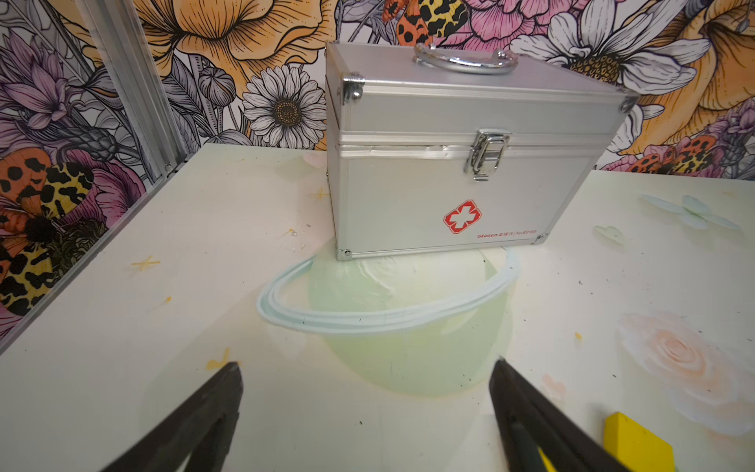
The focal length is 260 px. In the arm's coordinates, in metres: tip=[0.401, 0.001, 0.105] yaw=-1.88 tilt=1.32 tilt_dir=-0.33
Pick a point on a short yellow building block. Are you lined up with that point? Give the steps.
Short yellow building block: at (633, 445)
Where the gripper would land if lowered straight down: (354, 450)
Error right in the picture ≈ 0.178 m
Error up in the picture ≈ 0.003 m
Picture right, in the arm's axes = (cos(yaw), sin(yaw)) = (cos(-1.88), sin(-1.88)) = (-0.304, -0.953)
Picture up, in the arm's axes = (-sin(yaw), cos(yaw)) = (0.953, -0.304)
Move = error right · picture right + error up · picture up = 0.178 · (-0.304, -0.953) + 0.003 · (0.953, -0.304) = (-0.051, -0.171) m
Goal = tip + move = (0.401, 0.001) + (-0.051, -0.171) = (0.350, -0.170) m
Distance to move = √((-0.051)² + (-0.171)²) = 0.178 m
Lined up (within 0.02 m)? 0.178 ≥ 0.02, so no
